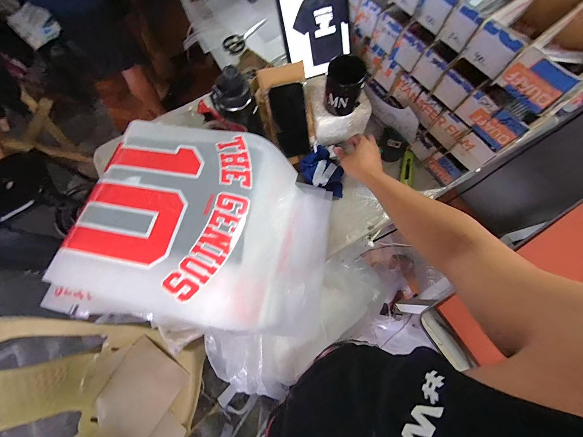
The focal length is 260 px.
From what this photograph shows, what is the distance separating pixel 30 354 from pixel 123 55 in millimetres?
1744

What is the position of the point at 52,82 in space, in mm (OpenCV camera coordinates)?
(-1558, -885, 1685)

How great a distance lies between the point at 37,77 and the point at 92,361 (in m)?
1.834

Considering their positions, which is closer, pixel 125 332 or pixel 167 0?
pixel 125 332

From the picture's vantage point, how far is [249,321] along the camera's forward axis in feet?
1.405

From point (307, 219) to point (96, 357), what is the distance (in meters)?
0.889

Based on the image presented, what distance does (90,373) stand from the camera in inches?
34.11

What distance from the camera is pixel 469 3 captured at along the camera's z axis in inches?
16.95

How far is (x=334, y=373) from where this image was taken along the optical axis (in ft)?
1.425

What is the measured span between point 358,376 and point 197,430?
1.240 metres

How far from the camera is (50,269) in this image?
0.383 meters

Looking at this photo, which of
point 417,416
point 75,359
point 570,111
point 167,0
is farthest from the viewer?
point 167,0

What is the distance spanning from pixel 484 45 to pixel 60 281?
0.777m

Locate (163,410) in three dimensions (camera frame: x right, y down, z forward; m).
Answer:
(-0.412, 0.618, 0.830)

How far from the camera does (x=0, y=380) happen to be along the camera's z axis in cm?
70.1

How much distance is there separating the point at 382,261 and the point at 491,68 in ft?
3.503

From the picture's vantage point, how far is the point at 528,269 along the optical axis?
28.4 cm

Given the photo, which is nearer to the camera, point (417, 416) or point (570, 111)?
point (417, 416)

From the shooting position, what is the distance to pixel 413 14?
50.9 centimetres

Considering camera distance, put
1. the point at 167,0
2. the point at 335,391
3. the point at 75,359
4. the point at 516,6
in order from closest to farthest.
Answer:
the point at 335,391 → the point at 516,6 → the point at 75,359 → the point at 167,0

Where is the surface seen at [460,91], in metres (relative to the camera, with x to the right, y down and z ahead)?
(0.329, -0.247, 0.504)

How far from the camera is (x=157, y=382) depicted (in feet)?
2.754

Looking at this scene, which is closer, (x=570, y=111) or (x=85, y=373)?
(x=570, y=111)
